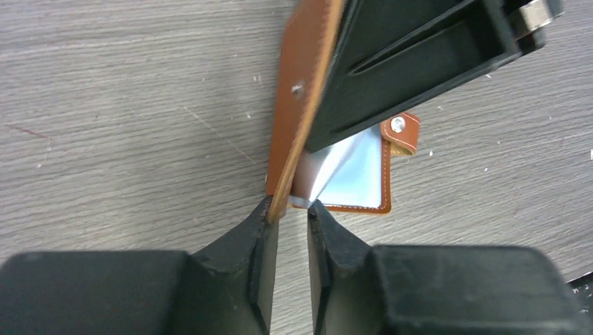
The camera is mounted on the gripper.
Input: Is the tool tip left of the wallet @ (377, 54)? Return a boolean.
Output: true
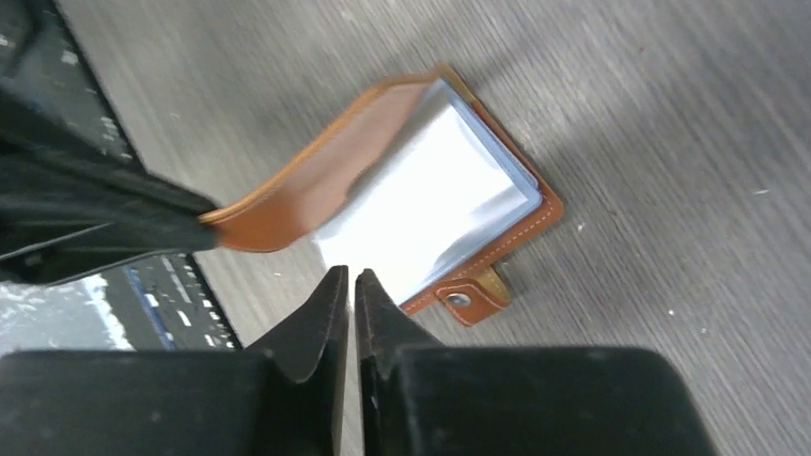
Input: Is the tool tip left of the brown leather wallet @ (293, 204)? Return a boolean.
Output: false
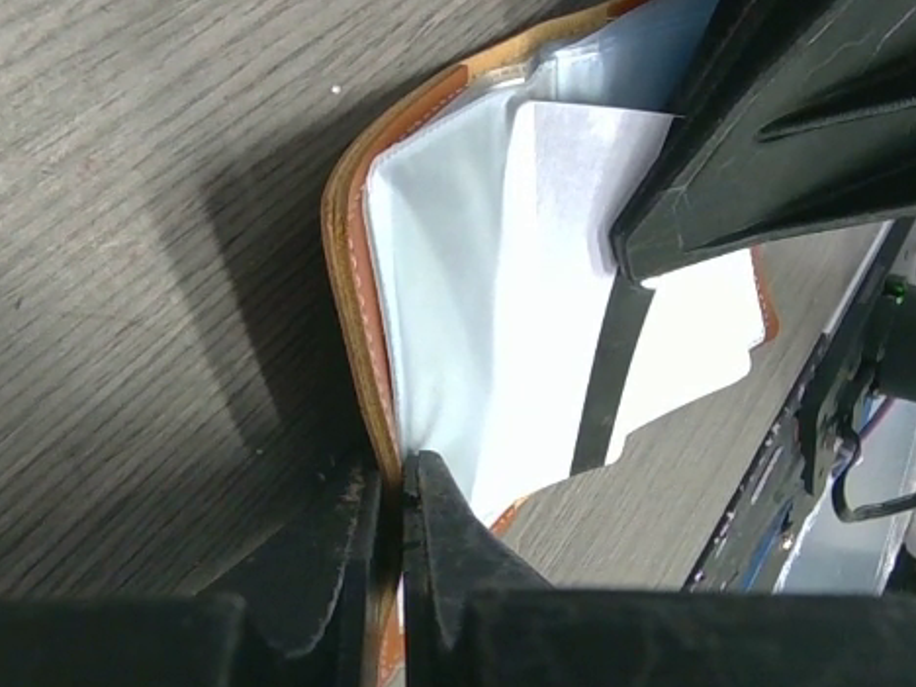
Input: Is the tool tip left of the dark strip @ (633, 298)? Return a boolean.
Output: true
